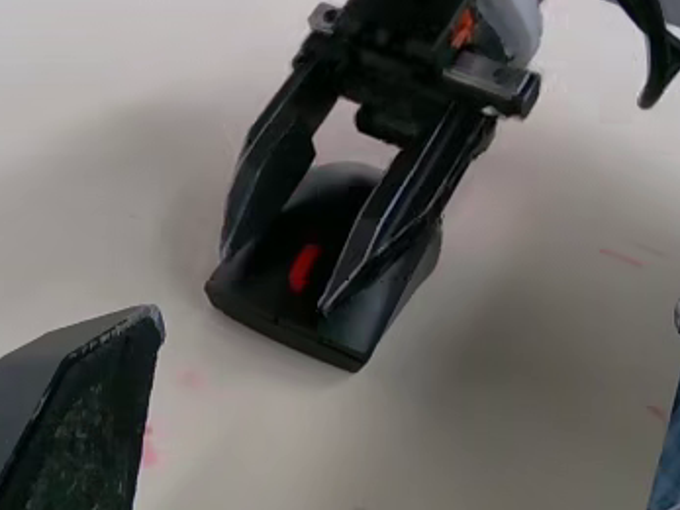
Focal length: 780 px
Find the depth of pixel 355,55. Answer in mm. Around 246 mm.
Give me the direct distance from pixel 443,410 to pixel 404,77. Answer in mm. Somewhere around 103 mm.
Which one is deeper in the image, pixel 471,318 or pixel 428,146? Pixel 471,318 sits farther back.
